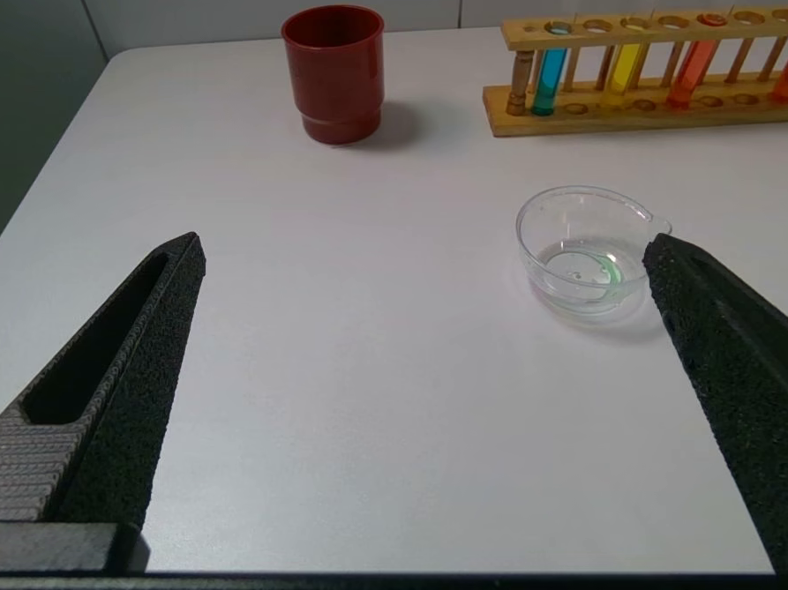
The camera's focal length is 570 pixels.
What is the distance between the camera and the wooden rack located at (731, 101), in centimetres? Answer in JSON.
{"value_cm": 48.2}

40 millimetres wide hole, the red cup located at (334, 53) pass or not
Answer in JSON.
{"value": false}

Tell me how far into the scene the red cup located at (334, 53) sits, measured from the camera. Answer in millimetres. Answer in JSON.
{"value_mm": 427}

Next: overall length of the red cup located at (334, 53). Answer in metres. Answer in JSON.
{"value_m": 0.116}

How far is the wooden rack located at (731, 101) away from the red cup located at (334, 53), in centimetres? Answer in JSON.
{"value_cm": 33.9}

